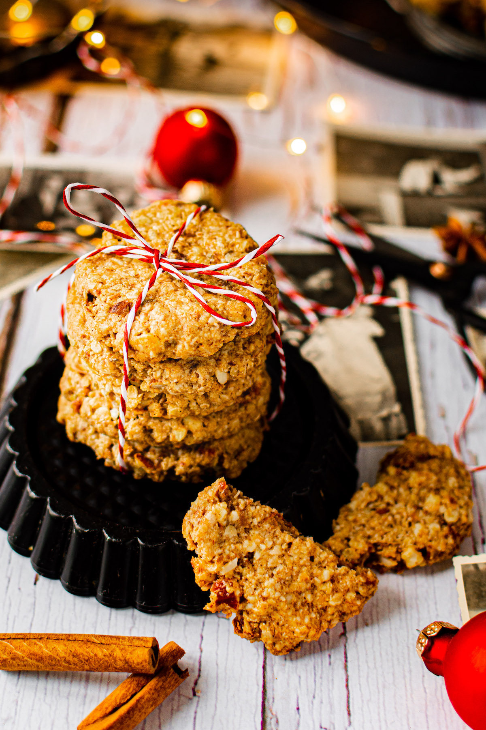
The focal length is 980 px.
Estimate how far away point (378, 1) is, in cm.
61.4
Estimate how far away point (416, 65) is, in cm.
58.1
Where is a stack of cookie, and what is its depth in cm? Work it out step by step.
Location: (169, 353)
Edge pixels: (167, 476), (171, 202)
Size in the image = √((171 - 167)² + (476 - 202)²) = 274 px
Physical size ≈ 8.9 cm
Distance from the camera = focal length × physical size / size in the image = 980 × 8.9 / 274 = 31.8 cm
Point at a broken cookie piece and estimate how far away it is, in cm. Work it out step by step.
Location: (268, 571)
Edge pixels: (186, 514), (345, 620)
Size in the image = √((345 - 186)² + (620 - 514)²) = 191 px
Physical size ≈ 6.3 cm
Distance from the camera = focal length × physical size / size in the image = 980 × 6.3 / 191 = 32.3 cm
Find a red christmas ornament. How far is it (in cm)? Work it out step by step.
Location: (195, 147)
Edge pixels: (154, 143), (237, 152)
Size in the image = √((237 - 154)² + (152 - 143)²) = 83 px
Physical size ≈ 4.0 cm
Distance from the camera = focal length × physical size / size in the image = 980 × 4.0 / 83 = 47.2 cm
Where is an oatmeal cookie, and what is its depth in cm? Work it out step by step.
Location: (163, 427)
Edge pixels: (59, 406), (260, 419)
Size in the image = √((260 - 59)² + (419 - 406)²) = 201 px
Physical size ≈ 6.9 cm
Distance from the camera = focal length × physical size / size in the image = 980 × 6.9 / 201 = 33.6 cm
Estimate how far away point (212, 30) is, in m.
0.618
